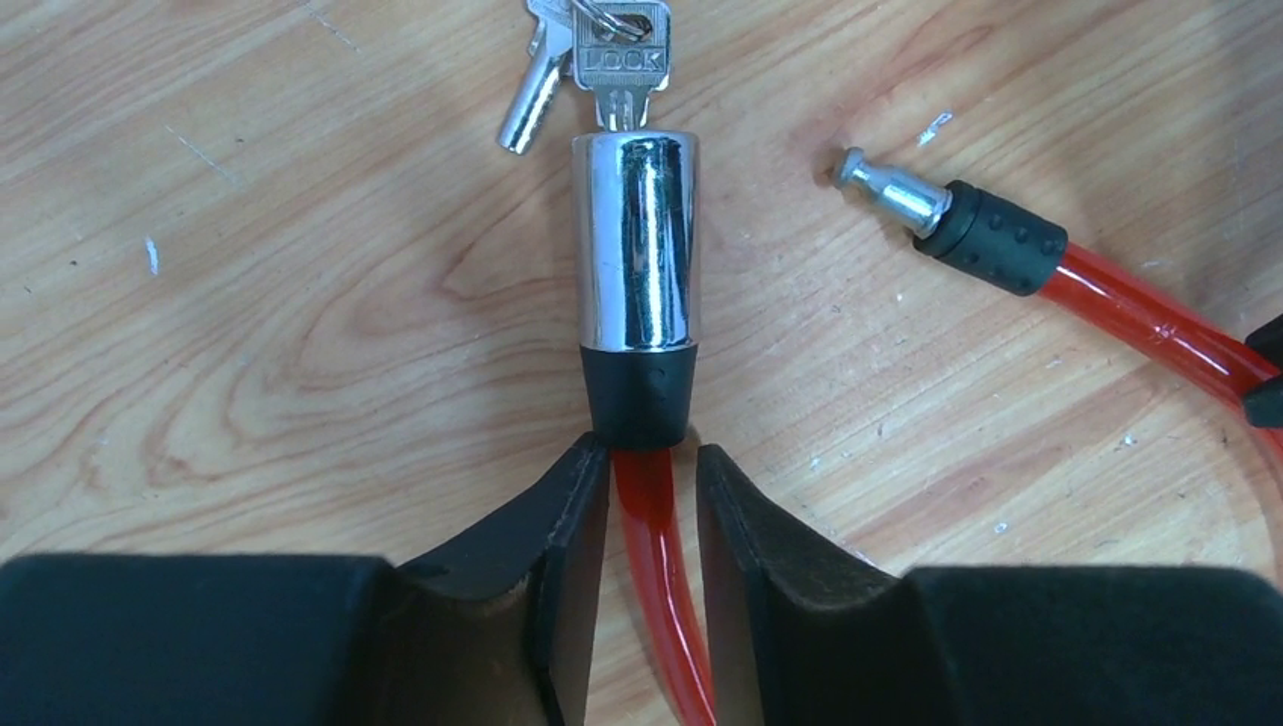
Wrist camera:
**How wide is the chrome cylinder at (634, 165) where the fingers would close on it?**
About 2.3 cm

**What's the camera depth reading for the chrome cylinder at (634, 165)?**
About 11.9 cm

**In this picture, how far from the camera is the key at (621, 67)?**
About 12.5 cm

